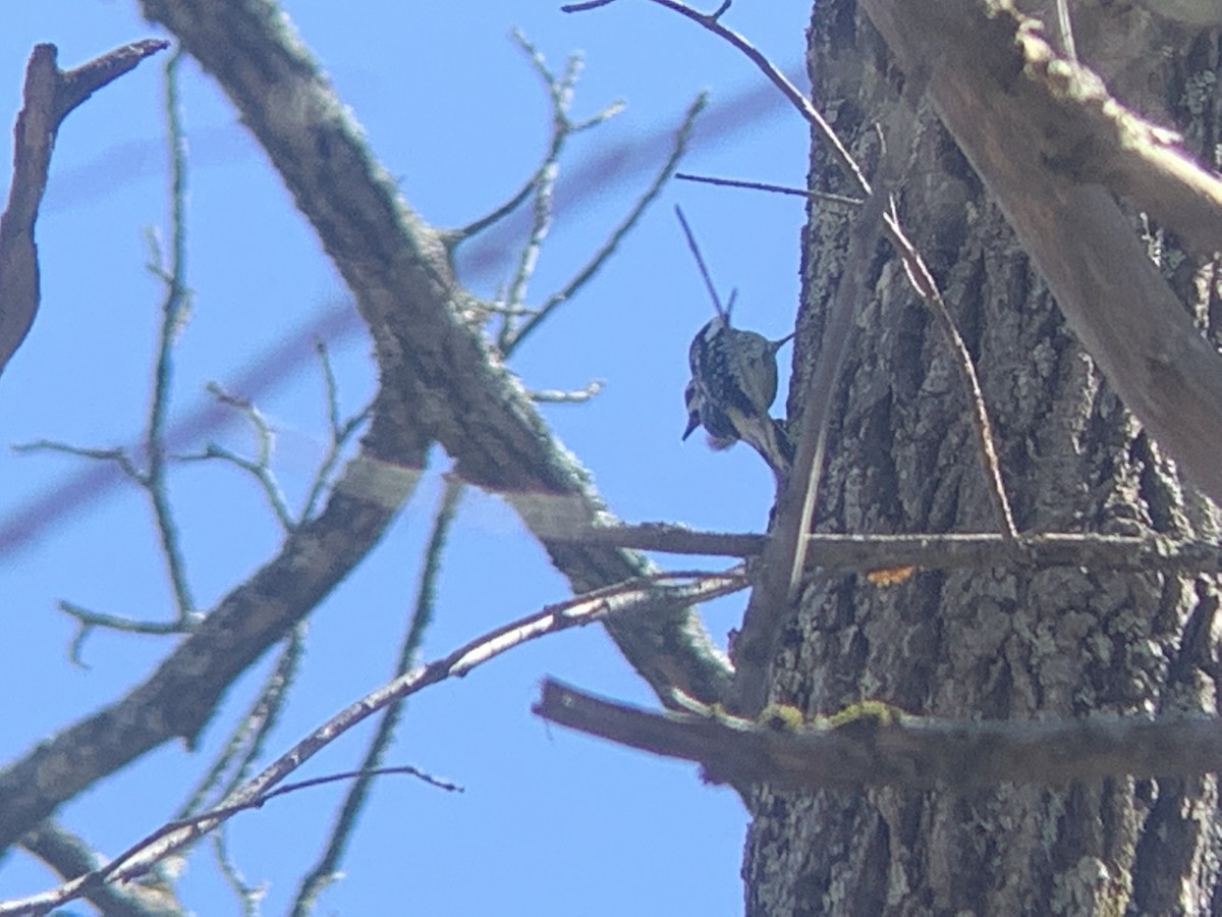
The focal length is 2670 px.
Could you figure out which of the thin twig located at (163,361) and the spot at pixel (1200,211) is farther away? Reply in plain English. Measured from the camera, the farther of the thin twig located at (163,361) and the spot at pixel (1200,211) is the thin twig located at (163,361).
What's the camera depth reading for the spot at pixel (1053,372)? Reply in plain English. The depth of the spot at pixel (1053,372) is 1.73 m.
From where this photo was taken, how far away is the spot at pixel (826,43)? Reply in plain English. In this image, the depth of the spot at pixel (826,43) is roughly 1.97 m.
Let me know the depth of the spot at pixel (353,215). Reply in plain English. The spot at pixel (353,215) appears at a camera distance of 2.04 m.
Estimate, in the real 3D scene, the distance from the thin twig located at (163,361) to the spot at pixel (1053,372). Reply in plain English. Between the thin twig located at (163,361) and the spot at pixel (1053,372), the distance is 0.71 m.
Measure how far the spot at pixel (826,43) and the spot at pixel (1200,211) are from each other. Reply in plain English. A straight line from the spot at pixel (826,43) to the spot at pixel (1200,211) would be 0.65 m long.
